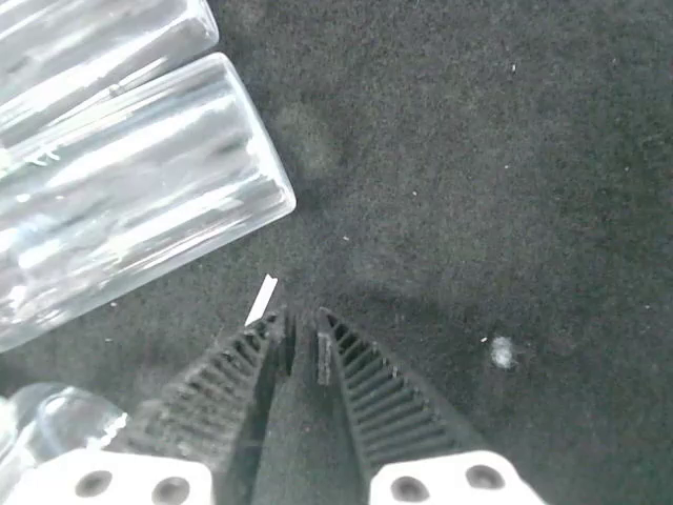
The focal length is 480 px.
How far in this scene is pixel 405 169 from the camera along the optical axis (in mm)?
142

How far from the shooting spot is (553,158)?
0.466 ft

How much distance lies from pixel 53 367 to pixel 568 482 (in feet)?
0.500

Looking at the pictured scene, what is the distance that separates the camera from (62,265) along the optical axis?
13.8 cm

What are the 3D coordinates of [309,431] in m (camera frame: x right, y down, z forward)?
(-0.006, 0.054, 0.138)

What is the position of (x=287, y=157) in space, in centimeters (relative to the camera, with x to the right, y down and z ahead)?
(-1.3, -2.7, 14.2)

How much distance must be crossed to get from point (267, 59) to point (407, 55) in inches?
1.65

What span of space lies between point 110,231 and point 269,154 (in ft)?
0.167

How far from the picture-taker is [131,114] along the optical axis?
0.447 ft

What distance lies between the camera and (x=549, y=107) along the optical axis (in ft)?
0.468

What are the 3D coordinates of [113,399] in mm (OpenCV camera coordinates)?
(-63, 44, 139)

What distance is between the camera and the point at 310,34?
0.144 metres

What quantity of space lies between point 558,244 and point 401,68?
0.229 ft

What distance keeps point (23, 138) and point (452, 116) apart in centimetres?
12.6

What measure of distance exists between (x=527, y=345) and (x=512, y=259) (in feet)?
0.083

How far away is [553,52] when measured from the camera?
0.470 feet

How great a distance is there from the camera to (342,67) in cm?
14.4

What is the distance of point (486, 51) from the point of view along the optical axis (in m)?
0.143
